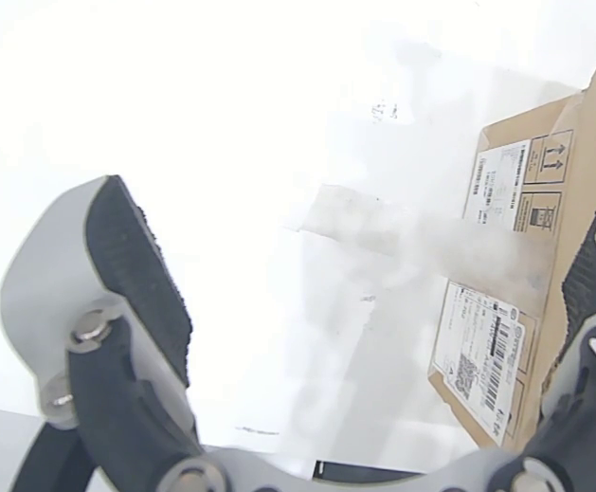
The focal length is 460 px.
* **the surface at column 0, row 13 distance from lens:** 37 centimetres
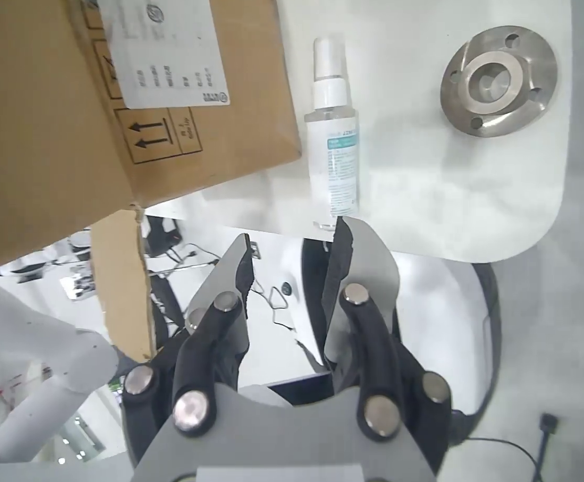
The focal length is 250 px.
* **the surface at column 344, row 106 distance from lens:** 18 centimetres
